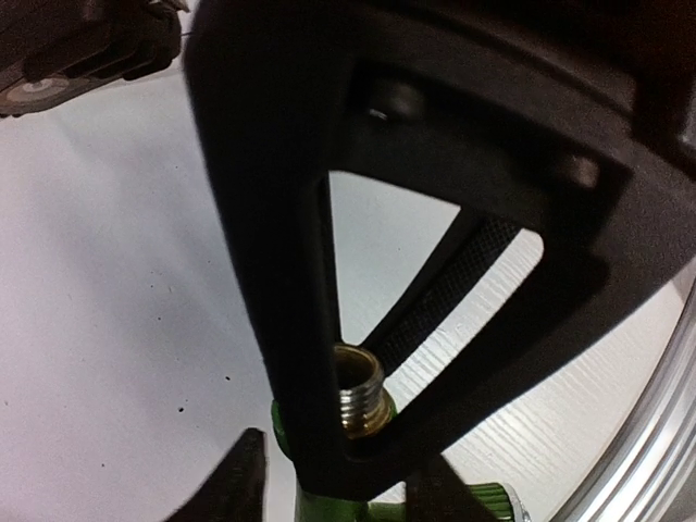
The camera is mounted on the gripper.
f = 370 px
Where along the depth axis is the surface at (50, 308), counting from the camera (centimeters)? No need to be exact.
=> 19 centimeters
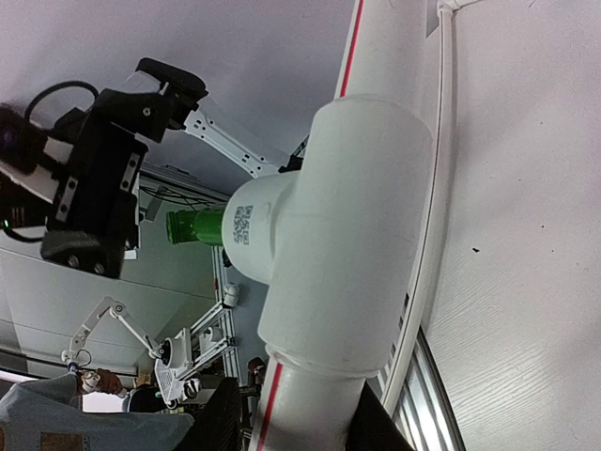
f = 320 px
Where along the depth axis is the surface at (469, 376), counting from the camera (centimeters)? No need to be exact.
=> 36 centimeters
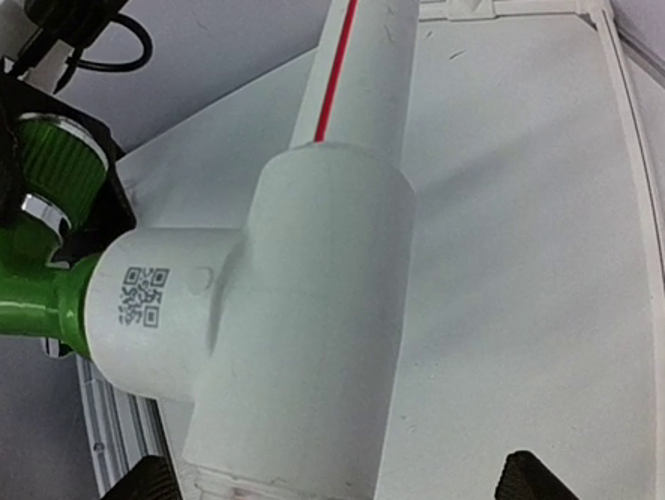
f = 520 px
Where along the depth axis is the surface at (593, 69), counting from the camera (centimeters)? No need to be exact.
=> 57 centimeters
